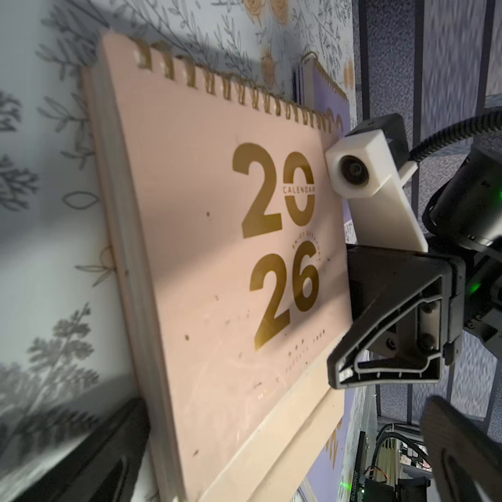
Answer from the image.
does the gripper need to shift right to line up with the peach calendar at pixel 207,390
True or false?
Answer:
false
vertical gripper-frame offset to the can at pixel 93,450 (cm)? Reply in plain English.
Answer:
I'd need a view that shows the can, and this one doesn't.
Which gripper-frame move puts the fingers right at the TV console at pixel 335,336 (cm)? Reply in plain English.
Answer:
This photo doesn't show any TV console.
